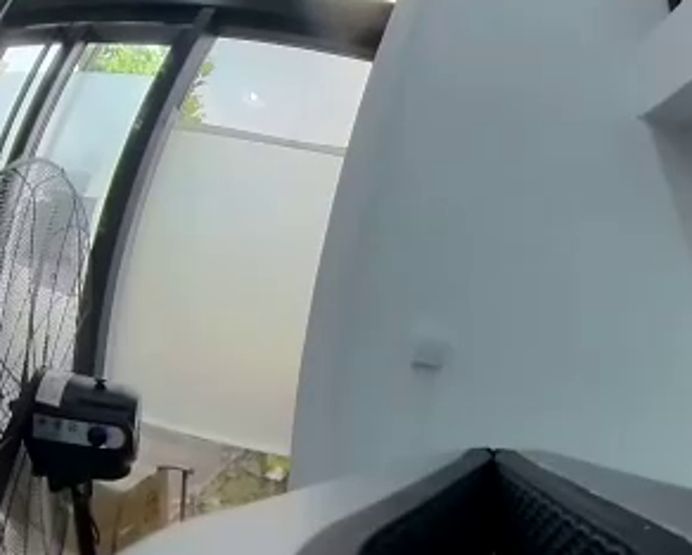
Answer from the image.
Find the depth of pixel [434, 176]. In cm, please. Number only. 114.5
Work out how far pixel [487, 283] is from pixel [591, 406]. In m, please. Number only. 0.590
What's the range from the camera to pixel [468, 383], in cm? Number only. 105.0
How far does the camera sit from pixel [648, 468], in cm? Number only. 93.9
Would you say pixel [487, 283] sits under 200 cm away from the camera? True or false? True
